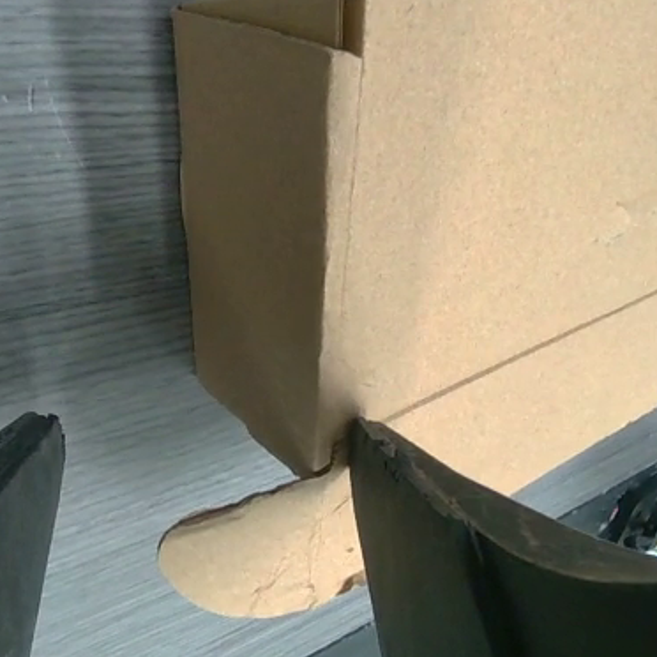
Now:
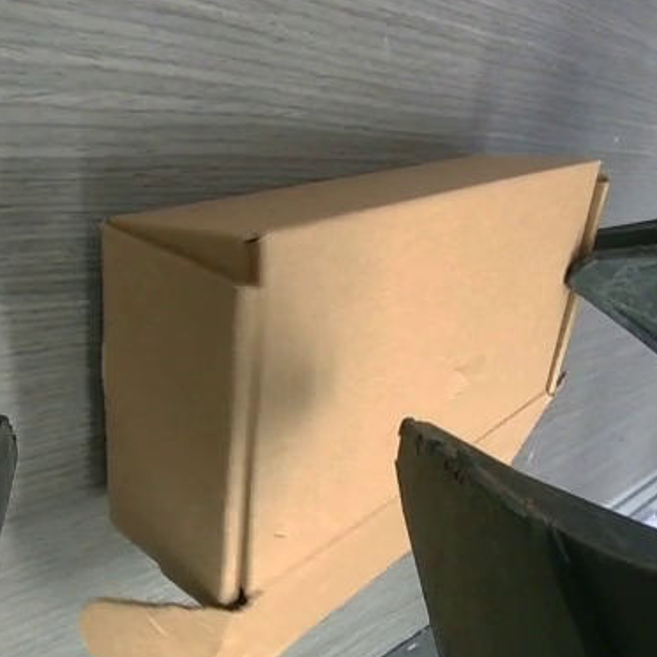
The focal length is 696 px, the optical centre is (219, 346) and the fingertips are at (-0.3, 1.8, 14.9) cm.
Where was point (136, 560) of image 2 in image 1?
[228, 427]
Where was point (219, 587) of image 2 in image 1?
[311, 450]
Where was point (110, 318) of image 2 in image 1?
[187, 129]
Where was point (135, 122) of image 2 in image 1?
out of view
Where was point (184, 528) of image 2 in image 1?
[273, 382]
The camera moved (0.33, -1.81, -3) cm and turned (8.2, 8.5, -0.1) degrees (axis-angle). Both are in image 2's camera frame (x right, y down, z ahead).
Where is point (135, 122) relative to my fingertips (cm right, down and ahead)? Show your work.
In image 1: out of view, so can't triangulate
Estimated depth ~ 17.1 cm
Right of the camera = (x - centre x) * depth / focal length = (135 - 219) * 17.1 / 696 = -2.1 cm
Down from the camera = (y - centre y) * depth / focal length = (122 - 346) * 17.1 / 696 = -5.5 cm
From the fingertips = (right, down, depth) - fingertips = (-2.1, -5.5, 17.1) - (-0.3, 1.8, 14.9) = (-1.8, -7.3, 2.2) cm
If I closed now, would that point be between the fingertips? no
